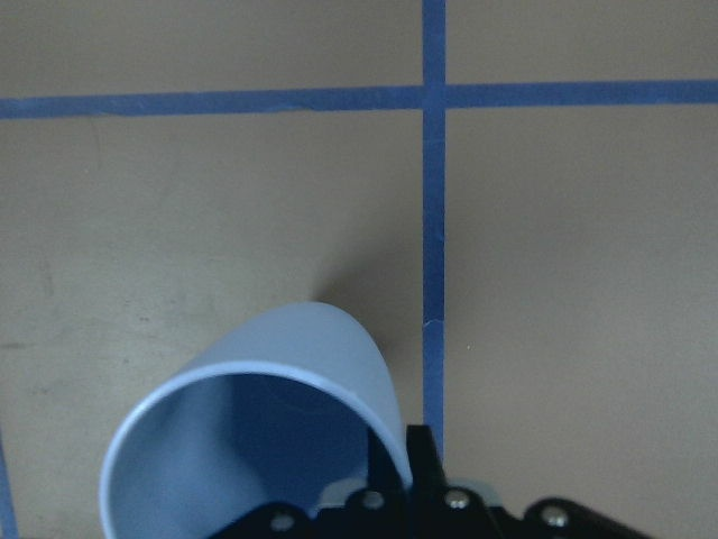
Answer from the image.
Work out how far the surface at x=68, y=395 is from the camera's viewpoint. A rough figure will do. approx. 27 cm
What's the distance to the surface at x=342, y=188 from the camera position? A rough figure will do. approx. 24 cm
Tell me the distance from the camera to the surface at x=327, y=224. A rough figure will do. approx. 24 cm
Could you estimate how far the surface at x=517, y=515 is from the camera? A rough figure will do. approx. 26 cm
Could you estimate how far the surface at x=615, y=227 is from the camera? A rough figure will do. approx. 23 cm
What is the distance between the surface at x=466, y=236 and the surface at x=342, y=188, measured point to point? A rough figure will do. approx. 6 cm
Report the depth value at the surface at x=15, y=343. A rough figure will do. approx. 27 cm
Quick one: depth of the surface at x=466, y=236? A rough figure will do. approx. 24 cm
